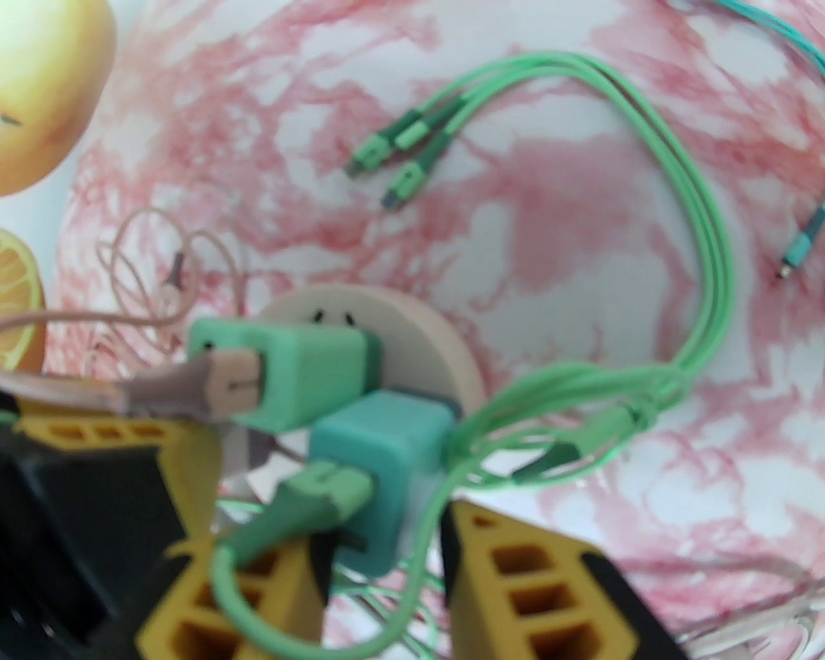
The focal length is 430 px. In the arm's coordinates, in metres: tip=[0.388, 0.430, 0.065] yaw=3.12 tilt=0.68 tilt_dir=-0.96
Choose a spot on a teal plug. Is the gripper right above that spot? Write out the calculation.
Teal plug: at (380, 457)
Spot straight below the gripper: (396, 526)
Error right in the image: about -0.002 m
Error up in the image: about 0.017 m
Image right, in the arm's axes = (cos(yaw), sin(yaw)) = (cos(3.12), sin(3.12)) = (-1.000, 0.022)
Image up, in the arm's axes = (-sin(yaw), cos(yaw)) = (-0.022, -1.000)
Move = error right * image right + error up * image up = -0.002 * (-1.000, 0.022) + 0.017 * (-0.022, -1.000) = (0.002, -0.017) m
Goal = tip + move = (0.388, 0.430) + (0.002, -0.017) = (0.390, 0.413) m
Distance to move = sqrt(0.002^2 + (-0.017)^2) = 0.017 m
Lined up (within 0.02 m)? 0.017 < 0.02, so yes
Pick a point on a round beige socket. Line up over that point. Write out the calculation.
Round beige socket: at (414, 323)
Spot straight below the gripper: (396, 526)
Error right in the image: about -0.010 m, ignoring height (the point only appears right of the landing spot because of the viewpoint)
Error up in the image: about 0.048 m
Image right, in the arm's axes = (cos(yaw), sin(yaw)) = (cos(3.12), sin(3.12)) = (-1.000, 0.022)
Image up, in the arm's axes = (-sin(yaw), cos(yaw)) = (-0.022, -1.000)
Move = error right * image right + error up * image up = -0.010 * (-1.000, 0.022) + 0.048 * (-0.022, -1.000) = (0.009, -0.048) m
Goal = tip + move = (0.388, 0.430) + (0.009, -0.048) = (0.397, 0.382) m
Distance to move = sqrt(0.009^2 + (-0.048)^2) = 0.049 m
Lined up to begin with (within 0.02 m)? 0.049 >= 0.02, so no
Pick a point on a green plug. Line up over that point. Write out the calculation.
Green plug: at (290, 375)
Spot straight below the gripper: (396, 526)
Error right in the image: about -0.029 m
Error up in the image: about 0.034 m
Image right, in the arm's axes = (cos(yaw), sin(yaw)) = (cos(3.12), sin(3.12)) = (-1.000, 0.022)
Image up, in the arm's axes = (-sin(yaw), cos(yaw)) = (-0.022, -1.000)
Move = error right * image right + error up * image up = -0.029 * (-1.000, 0.022) + 0.034 * (-0.022, -1.000) = (0.028, -0.035) m
Goal = tip + move = (0.388, 0.430) + (0.028, -0.035) = (0.416, 0.395) m
Distance to move = sqrt(0.028^2 + (-0.035)^2) = 0.045 m
Lined up to begin with (within 0.02 m)? 0.045 >= 0.02, so no
